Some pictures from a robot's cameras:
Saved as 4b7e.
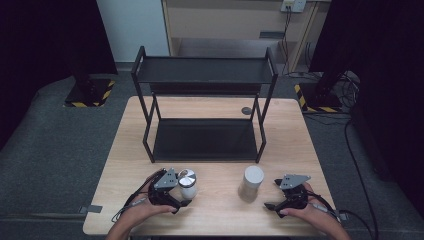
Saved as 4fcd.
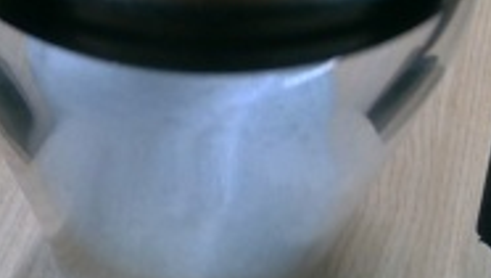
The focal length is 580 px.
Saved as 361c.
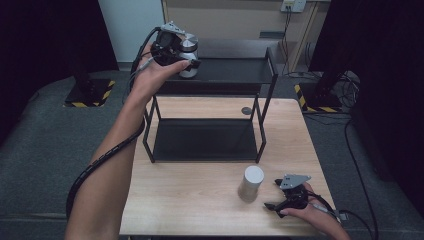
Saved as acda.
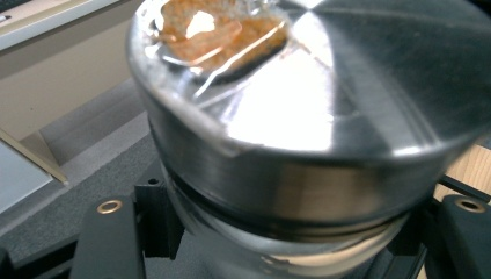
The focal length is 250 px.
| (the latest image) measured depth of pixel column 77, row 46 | 1102 mm |
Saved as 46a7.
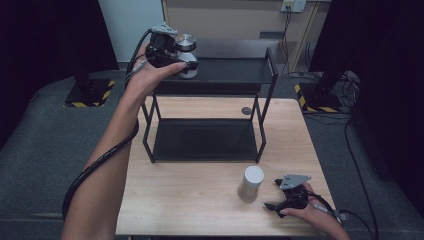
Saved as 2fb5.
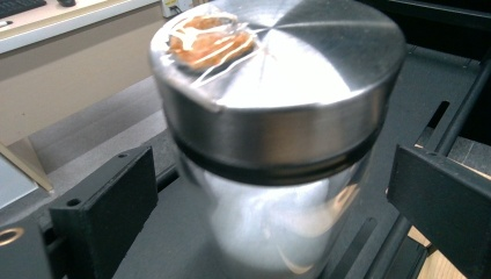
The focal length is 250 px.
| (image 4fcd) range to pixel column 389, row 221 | 143 mm |
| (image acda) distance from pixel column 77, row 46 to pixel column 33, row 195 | 1143 mm |
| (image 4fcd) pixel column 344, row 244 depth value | 139 mm |
